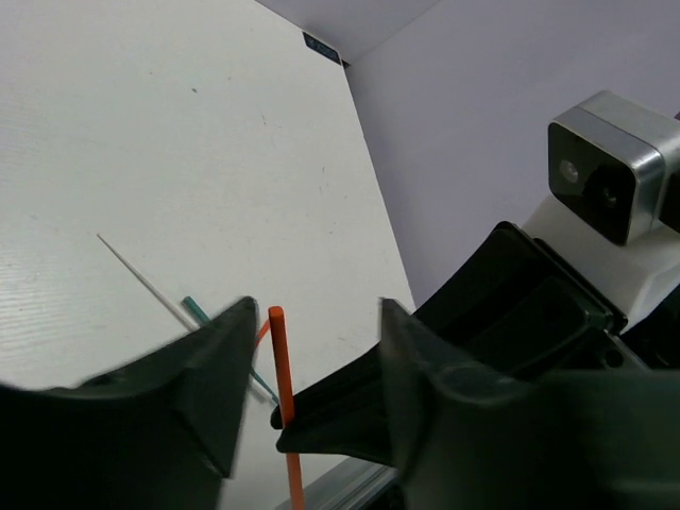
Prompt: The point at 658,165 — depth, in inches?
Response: 5.0 inches.

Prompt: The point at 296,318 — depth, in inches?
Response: 20.6 inches.

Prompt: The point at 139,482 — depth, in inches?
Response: 2.6 inches.

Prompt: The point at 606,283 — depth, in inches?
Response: 6.0 inches.

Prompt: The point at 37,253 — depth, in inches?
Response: 12.8 inches.

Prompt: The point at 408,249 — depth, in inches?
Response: 32.8 inches.

